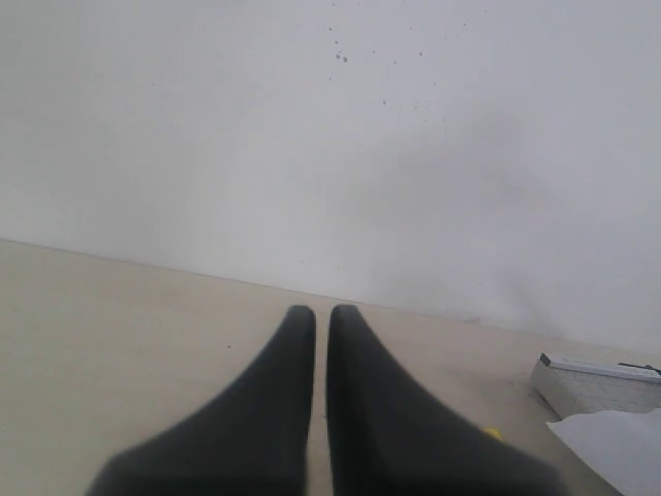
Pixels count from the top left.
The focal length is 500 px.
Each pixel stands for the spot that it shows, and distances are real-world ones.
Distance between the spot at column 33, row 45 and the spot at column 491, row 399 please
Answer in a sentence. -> A string stretched from the spot at column 33, row 45 to the spot at column 491, row 399 would measure 673 millimetres.
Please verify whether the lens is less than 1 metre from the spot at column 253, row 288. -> Yes.
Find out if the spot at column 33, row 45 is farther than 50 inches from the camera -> No.
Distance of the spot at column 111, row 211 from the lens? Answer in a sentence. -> The distance from the camera to the spot at column 111, row 211 is 667 millimetres.
